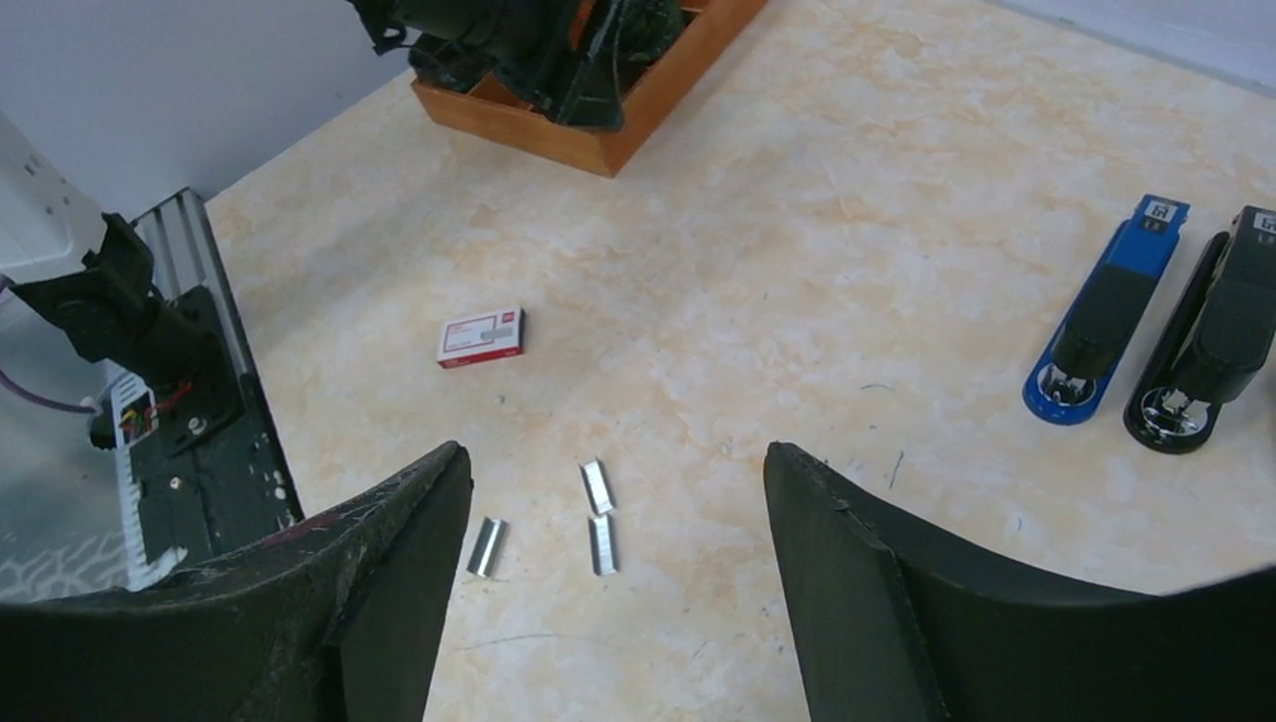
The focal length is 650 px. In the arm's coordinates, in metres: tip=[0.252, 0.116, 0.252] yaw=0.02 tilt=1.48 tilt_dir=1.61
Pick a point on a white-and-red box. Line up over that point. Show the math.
White-and-red box: pixel (480, 337)
Going straight down, the gripper lands at: (742, 657)
Error right in the picture ~ -0.177 m
Error up in the picture ~ 0.235 m
Picture right, in the arm's axes = (cos(yaw), sin(yaw)) = (cos(0.02), sin(0.02)) = (1.000, 0.020)
Picture up, in the arm's axes = (-sin(yaw), cos(yaw)) = (-0.020, 1.000)
Move = error right * picture right + error up * picture up = -0.177 * (1.000, 0.020) + 0.235 * (-0.020, 1.000) = (-0.182, 0.231) m
New position = tip + move = (0.252, 0.116) + (-0.182, 0.231) = (0.070, 0.347) m
Length of the move = sqrt((-0.182)**2 + 0.231**2) = 0.294 m
Lined up already (within 0.02 m)? 0.294 >= 0.02, so no
